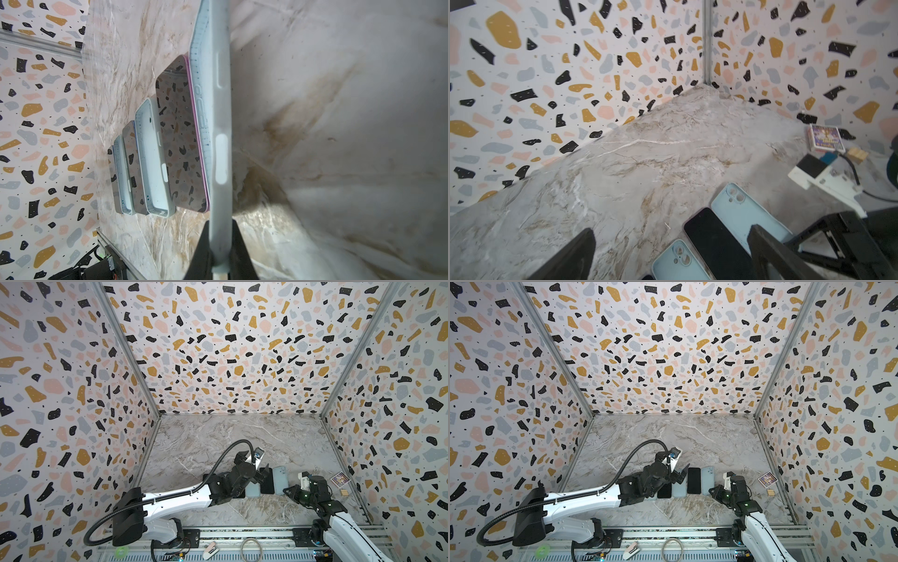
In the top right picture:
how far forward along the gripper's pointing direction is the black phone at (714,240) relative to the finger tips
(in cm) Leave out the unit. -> 13.6
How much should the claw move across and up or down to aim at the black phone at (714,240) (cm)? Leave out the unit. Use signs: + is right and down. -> (8.7, 19.9)
